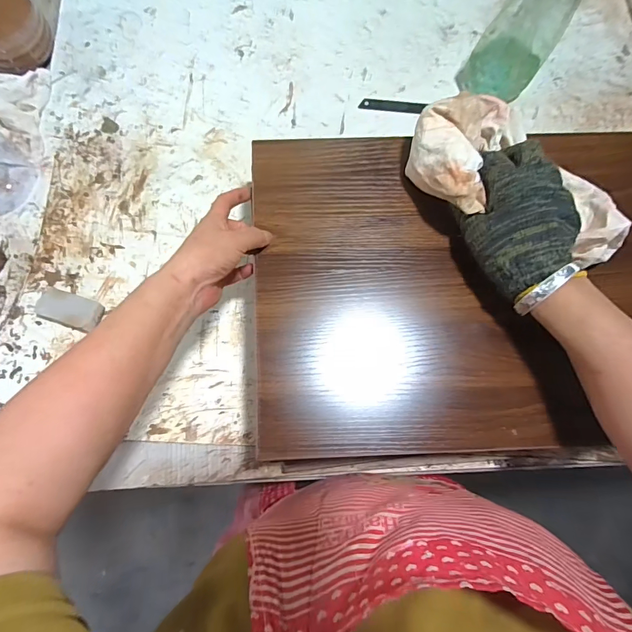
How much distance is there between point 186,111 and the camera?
0.541 meters

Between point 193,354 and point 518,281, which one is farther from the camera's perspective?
point 193,354

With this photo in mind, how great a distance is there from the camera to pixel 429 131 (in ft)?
1.220

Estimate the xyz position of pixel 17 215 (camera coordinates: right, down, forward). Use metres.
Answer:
(-0.385, -0.126, 0.485)

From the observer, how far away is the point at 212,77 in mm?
556

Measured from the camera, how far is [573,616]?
0.167m

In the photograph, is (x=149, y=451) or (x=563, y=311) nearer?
(x=563, y=311)

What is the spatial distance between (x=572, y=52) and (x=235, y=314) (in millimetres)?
626

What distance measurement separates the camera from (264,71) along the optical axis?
22.18 inches

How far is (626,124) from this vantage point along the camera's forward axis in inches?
22.79

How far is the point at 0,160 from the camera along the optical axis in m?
0.504

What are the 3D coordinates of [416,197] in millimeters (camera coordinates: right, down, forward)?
(104, -121, 411)

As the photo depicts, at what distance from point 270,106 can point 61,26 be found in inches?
12.68

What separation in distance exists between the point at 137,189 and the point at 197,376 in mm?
263

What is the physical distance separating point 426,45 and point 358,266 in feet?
1.364

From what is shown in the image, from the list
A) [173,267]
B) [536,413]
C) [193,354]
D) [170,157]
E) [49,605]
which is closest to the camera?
[49,605]

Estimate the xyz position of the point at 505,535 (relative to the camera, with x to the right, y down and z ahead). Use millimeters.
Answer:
(110, 129, 217)

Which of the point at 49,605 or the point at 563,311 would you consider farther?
the point at 563,311

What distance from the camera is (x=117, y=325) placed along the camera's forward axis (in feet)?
0.901

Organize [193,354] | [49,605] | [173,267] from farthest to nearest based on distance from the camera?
1. [193,354]
2. [173,267]
3. [49,605]

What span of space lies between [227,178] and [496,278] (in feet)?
1.182

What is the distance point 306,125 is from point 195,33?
21.7 cm

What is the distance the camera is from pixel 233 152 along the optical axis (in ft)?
1.738
